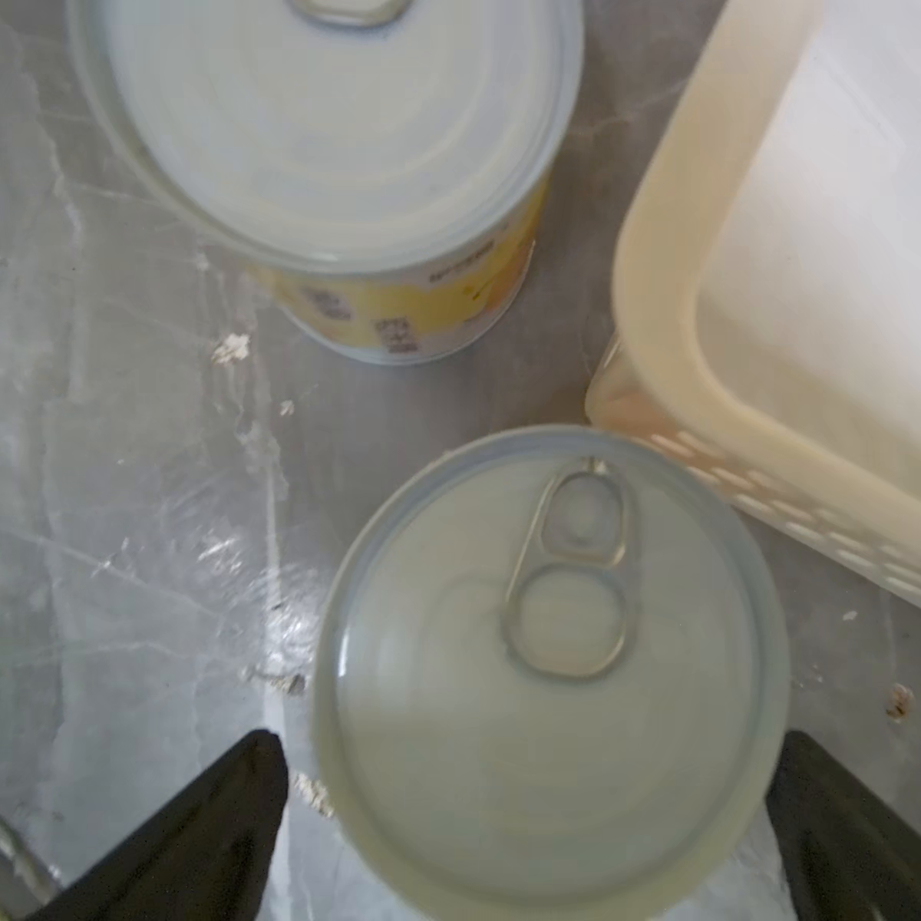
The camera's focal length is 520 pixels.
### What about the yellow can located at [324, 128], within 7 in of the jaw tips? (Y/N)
Y

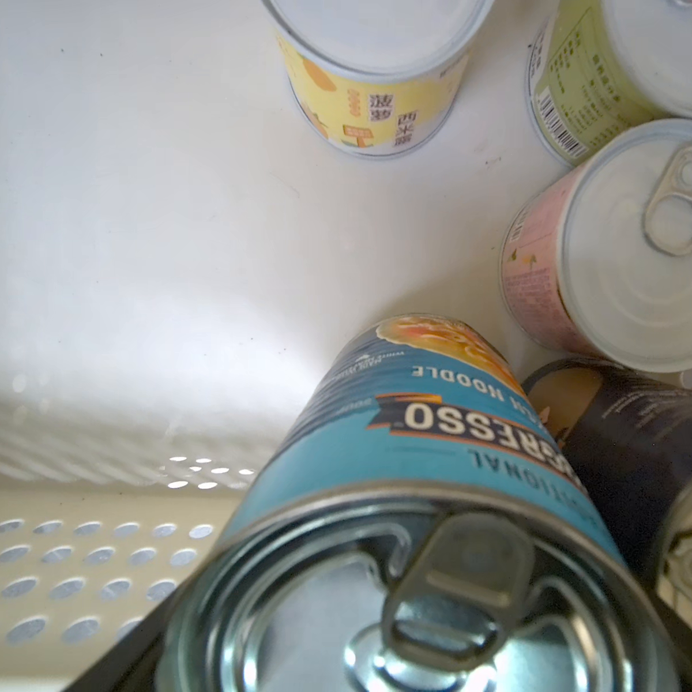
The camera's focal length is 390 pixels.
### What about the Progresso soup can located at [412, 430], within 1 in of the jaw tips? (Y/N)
N

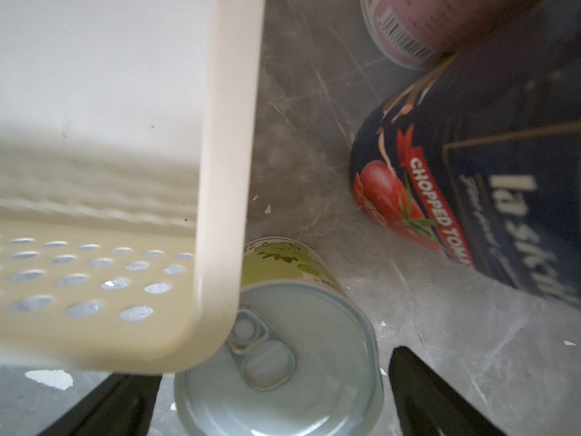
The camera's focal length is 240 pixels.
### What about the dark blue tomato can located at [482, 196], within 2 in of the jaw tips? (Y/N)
N

